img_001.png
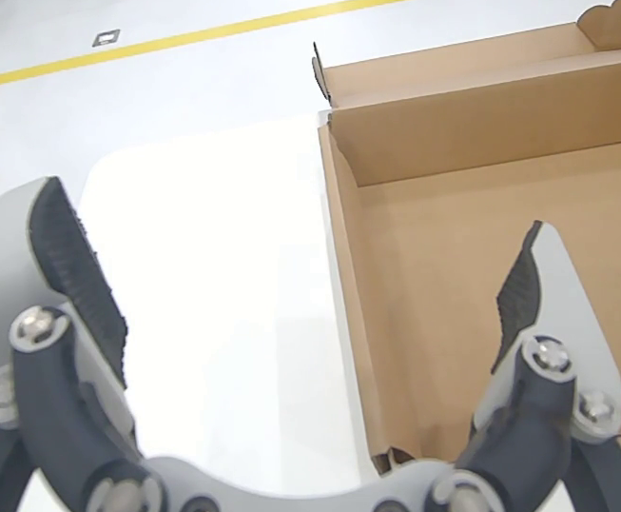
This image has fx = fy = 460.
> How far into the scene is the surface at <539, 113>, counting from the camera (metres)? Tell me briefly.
It's about 0.325 m away.
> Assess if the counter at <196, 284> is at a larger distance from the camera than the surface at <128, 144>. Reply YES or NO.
NO.
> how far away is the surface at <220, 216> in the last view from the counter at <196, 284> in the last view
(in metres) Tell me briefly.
Best guess: 0.065 m.
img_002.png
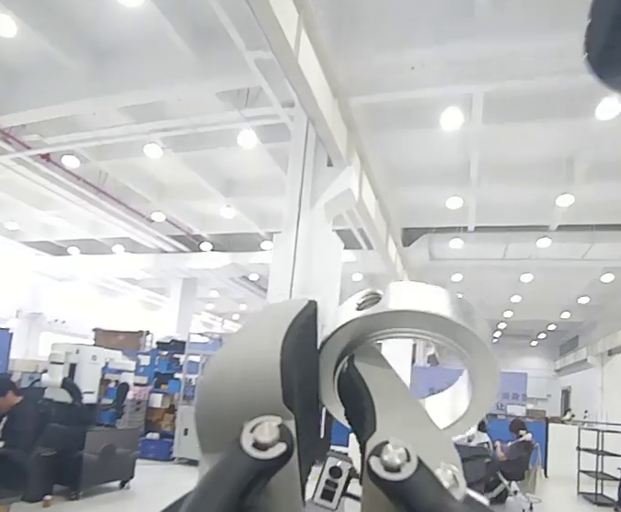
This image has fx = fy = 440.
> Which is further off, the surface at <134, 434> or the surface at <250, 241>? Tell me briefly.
It's the surface at <250, 241>.
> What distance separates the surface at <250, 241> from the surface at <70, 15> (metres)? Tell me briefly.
The distance is about 3.794 m.
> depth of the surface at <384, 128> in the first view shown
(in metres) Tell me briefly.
Approximately 0.327 m.
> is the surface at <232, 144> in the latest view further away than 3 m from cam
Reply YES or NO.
YES.
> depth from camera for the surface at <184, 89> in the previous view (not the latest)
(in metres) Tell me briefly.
Its depth is about 1.682 m.
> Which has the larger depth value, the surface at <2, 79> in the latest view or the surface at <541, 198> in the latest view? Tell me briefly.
The surface at <541, 198> in the latest view, by depth.
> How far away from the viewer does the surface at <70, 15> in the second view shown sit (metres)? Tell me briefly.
Roughly 4.257 m.
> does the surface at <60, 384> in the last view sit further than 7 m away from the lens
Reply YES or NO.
NO.
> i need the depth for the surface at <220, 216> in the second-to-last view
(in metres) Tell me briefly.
It's about 0.373 m away.
